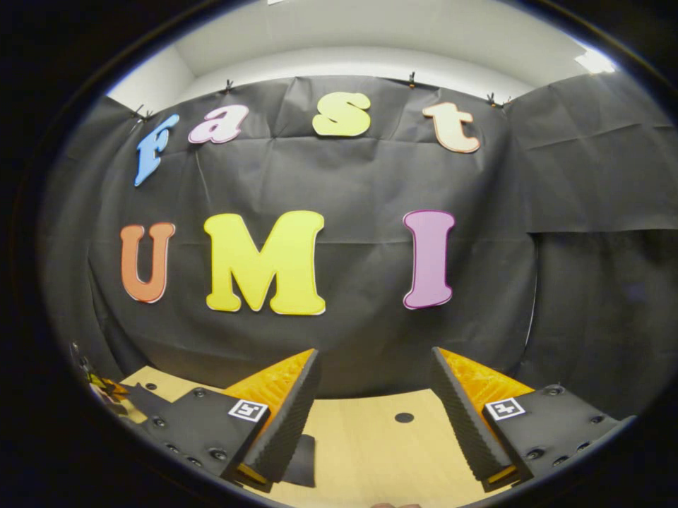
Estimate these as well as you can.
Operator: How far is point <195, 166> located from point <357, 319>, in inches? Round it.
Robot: 34
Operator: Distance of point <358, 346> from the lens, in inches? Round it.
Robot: 27
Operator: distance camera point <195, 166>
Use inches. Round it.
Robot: 27
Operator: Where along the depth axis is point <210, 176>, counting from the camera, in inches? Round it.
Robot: 27
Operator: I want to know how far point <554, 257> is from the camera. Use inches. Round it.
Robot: 25
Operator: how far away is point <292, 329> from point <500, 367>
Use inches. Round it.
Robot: 37
